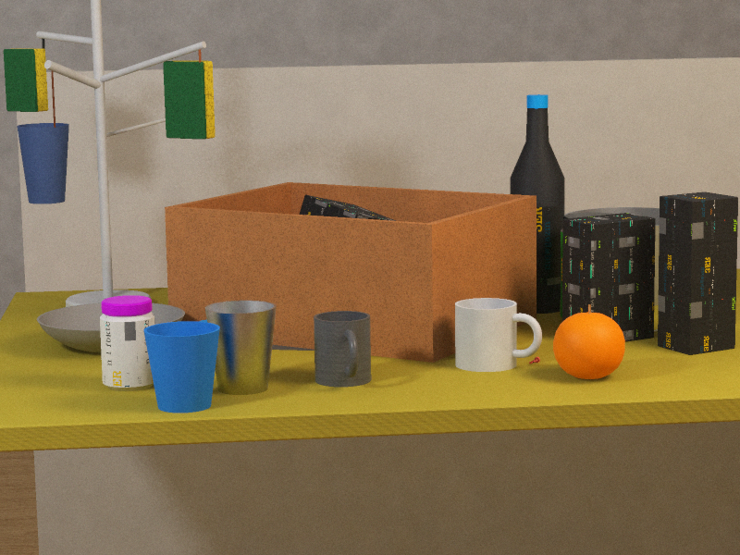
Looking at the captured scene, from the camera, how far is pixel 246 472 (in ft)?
9.77

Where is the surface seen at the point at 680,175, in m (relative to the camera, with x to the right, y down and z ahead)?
(0.534, -0.176, 2.964)

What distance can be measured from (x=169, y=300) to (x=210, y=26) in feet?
8.07

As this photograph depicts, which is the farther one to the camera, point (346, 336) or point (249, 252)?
point (249, 252)

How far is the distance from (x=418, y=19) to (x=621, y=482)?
2061 millimetres

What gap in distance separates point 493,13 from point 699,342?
281.6 centimetres

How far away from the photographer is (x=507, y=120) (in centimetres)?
291.7

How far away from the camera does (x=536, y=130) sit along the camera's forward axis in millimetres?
2382

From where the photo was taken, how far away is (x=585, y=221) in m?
2.18

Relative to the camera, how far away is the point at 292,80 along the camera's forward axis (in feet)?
9.41

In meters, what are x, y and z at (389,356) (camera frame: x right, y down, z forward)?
(0.025, 0.098, 2.137)

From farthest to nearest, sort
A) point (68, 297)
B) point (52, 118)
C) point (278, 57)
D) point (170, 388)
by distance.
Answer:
point (278, 57), point (52, 118), point (68, 297), point (170, 388)

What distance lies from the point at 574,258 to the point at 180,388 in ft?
1.91

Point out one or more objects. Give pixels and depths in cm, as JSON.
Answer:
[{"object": "sponge", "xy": [189, 99], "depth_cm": 236.8}, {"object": "jar", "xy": [126, 342], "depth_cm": 197.3}]

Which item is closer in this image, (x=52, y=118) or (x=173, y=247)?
(x=173, y=247)

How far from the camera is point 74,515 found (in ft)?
9.71

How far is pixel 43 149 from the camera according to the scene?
2.38 m

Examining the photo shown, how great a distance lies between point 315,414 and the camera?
1875mm
